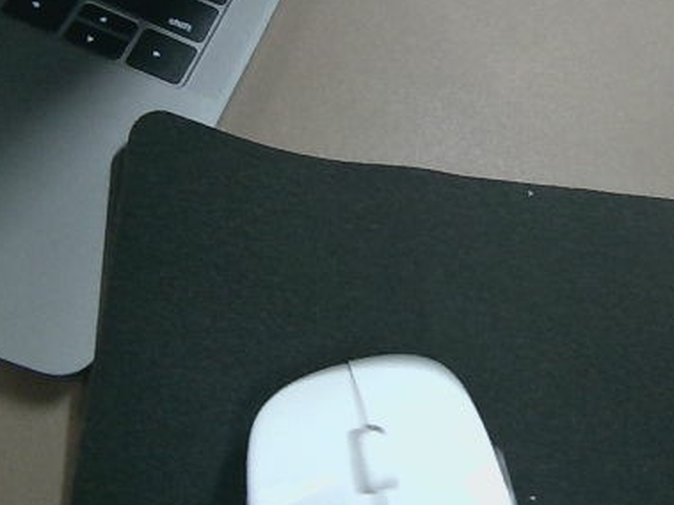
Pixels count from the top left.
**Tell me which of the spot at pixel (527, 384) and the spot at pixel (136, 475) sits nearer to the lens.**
the spot at pixel (136, 475)

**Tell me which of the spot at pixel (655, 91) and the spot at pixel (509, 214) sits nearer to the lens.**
the spot at pixel (509, 214)

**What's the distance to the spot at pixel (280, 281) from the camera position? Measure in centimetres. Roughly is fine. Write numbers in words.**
twenty-three centimetres

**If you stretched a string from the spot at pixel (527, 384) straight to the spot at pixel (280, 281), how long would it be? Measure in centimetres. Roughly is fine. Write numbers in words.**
eight centimetres

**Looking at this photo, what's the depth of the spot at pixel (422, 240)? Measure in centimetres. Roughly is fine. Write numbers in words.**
twenty-five centimetres

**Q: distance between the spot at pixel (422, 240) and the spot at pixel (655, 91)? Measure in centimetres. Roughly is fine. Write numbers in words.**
thirteen centimetres

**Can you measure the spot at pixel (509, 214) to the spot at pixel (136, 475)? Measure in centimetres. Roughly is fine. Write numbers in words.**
fourteen centimetres

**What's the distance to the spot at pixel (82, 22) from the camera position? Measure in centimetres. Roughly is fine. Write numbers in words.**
twenty-five centimetres

